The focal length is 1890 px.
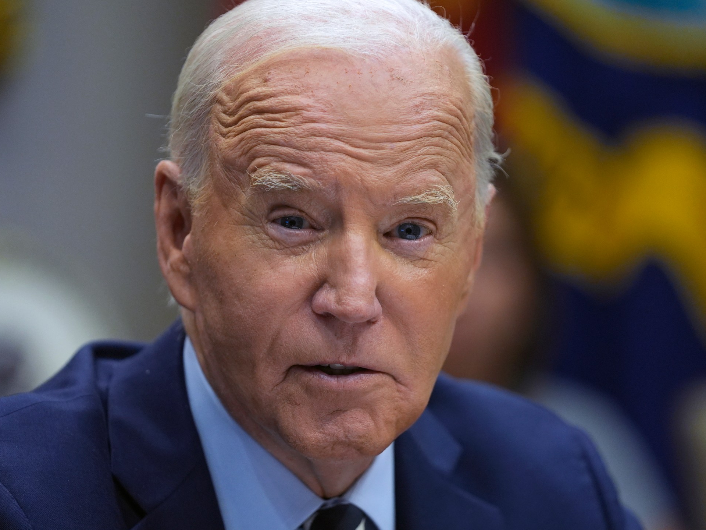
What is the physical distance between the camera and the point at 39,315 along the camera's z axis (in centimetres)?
617

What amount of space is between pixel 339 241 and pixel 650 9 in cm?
546

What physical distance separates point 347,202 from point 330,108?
14 centimetres

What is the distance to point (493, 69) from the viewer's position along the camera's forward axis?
305 inches

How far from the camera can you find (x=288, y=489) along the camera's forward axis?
3.21 m

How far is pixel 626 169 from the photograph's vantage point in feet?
26.8

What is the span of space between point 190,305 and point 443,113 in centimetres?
55

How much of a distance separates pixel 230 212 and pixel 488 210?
0.79 meters

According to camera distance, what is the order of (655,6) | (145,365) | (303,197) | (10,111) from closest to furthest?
(303,197)
(145,365)
(10,111)
(655,6)

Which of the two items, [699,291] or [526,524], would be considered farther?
[699,291]

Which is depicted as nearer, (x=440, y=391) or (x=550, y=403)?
(x=440, y=391)

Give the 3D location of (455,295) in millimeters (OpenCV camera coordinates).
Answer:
(171, 51, 3163)

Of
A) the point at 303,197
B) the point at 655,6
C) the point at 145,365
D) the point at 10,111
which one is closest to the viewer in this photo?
the point at 303,197

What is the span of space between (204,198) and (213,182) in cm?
4

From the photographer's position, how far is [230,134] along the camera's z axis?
2964 mm

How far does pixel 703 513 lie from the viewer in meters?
8.22

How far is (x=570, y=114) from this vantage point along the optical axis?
8145 mm

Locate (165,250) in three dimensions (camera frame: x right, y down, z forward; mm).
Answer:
(-323, -26, 3263)

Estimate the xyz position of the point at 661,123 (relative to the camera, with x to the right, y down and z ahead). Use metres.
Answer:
(1.34, -0.61, 8.20)

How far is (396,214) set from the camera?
2.91m

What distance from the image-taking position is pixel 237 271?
2.91 m

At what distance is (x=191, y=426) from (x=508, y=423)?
90 centimetres

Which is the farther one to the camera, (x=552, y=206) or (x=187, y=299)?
(x=552, y=206)
